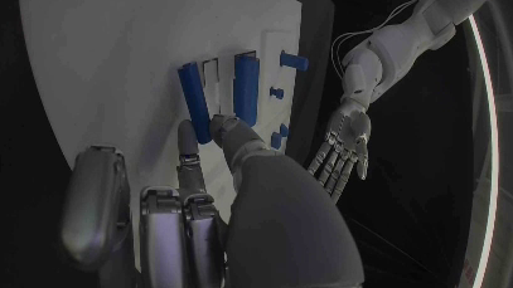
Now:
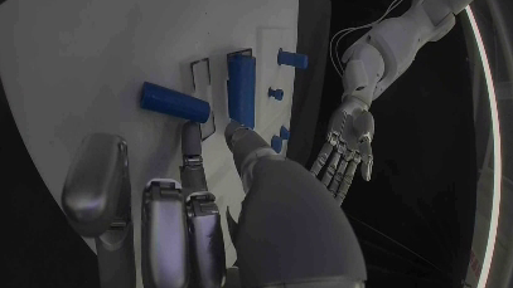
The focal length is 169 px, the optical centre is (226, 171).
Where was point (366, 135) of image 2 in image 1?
[362, 136]
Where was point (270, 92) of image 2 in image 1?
[271, 91]
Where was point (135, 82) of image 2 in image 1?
[149, 76]
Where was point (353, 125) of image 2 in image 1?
[351, 126]
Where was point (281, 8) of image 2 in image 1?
[285, 12]
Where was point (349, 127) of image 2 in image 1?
[347, 128]
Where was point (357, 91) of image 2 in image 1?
[355, 94]
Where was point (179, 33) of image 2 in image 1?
[192, 34]
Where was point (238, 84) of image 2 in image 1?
[243, 83]
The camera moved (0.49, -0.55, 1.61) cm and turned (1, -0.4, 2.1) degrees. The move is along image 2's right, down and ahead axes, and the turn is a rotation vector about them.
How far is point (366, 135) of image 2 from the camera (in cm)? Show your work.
Same point in image 1: (362, 136)
Lens distortion: too large to triangulate
Estimated depth ≈ 26.2 cm
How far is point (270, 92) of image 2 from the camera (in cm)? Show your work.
Same point in image 1: (271, 91)
Lens distortion: too large to triangulate
Estimated depth ≈ 23.1 cm
